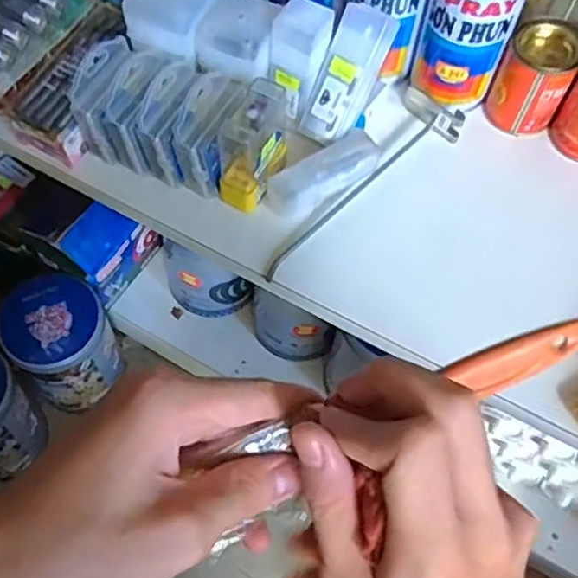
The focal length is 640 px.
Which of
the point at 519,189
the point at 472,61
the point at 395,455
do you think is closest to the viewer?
the point at 395,455

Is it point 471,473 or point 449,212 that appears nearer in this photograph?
point 471,473

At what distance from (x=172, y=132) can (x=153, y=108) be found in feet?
0.093

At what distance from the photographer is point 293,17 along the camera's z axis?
49.2 cm

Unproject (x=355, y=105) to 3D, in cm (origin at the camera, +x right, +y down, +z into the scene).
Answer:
(5.0, -14.2, 52.7)

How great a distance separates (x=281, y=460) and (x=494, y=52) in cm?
40.2

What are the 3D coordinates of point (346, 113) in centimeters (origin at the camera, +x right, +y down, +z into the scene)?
(4.3, -13.6, 52.6)

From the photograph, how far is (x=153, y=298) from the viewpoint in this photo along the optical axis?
2.672 ft

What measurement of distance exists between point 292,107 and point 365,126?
0.068 m

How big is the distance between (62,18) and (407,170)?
1.052ft

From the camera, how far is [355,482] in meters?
0.226

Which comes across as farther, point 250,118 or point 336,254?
point 336,254

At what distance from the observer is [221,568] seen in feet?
2.304

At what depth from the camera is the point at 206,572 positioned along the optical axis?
703 millimetres

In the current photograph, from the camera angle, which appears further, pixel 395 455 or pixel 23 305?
pixel 23 305

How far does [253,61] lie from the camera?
501 millimetres

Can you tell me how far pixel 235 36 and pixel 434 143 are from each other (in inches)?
7.42

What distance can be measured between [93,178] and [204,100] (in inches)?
4.70

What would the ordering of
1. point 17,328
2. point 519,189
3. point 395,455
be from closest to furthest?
point 395,455
point 519,189
point 17,328

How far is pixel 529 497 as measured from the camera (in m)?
0.710

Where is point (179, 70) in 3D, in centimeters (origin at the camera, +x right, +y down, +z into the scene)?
(-8.6, -16.7, 50.7)

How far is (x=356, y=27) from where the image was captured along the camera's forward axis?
0.508 metres

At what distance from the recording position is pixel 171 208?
53.2 centimetres
